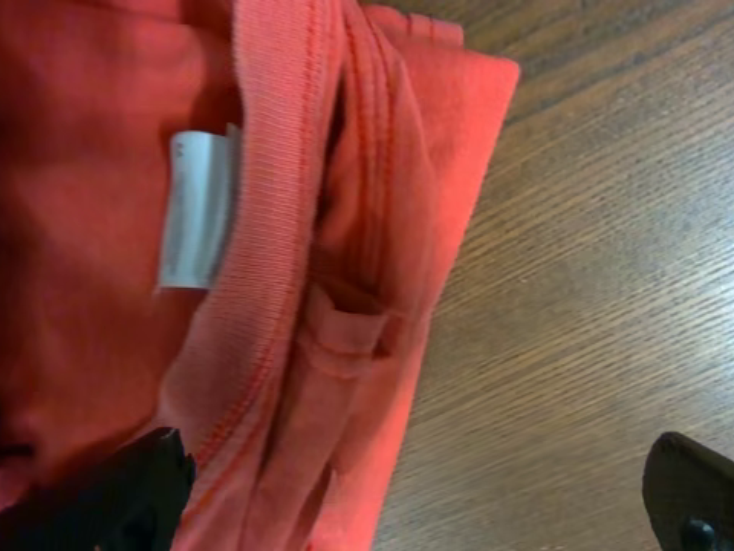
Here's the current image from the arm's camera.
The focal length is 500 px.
The fabric at [314, 306] — how far ahead of the fingertips along the approach axis?
1. 2.4 cm
2. 0.5 cm
3. 1.1 cm
1.
tell me up or down in the wrist image to point at the fabric at [314, 306]
1. up
2. down
1.
What lateral correction lines the TCP up with the fabric at [314, 306]?
1. 2.2 cm left
2. 2.2 cm right
1.
